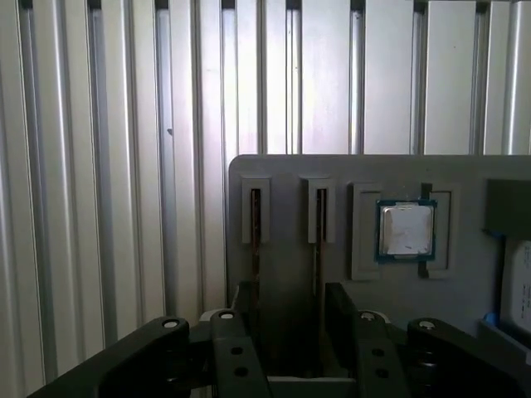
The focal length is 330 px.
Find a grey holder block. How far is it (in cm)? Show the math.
Pixel: (363, 269)
Endpoints: (365, 280), (367, 183)
Apparent size = sqrt((367 - 365)^2 + (280 - 183)^2) = 97 px
True size: about 5.8 cm
Distance from the camera = focal length * true size / apparent size = 330 * 5.8 / 97 = 19.7 cm
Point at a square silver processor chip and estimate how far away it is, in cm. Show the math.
Pixel: (406, 221)
Endpoints: (405, 257), (407, 202)
Apparent size = sqrt((407 - 405)^2 + (257 - 202)^2) = 55 px
True size: about 3.3 cm
Distance from the camera = focal length * true size / apparent size = 330 * 3.3 / 55 = 19.8 cm
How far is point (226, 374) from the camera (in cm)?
7.9
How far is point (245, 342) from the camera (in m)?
0.09
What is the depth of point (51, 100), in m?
0.20
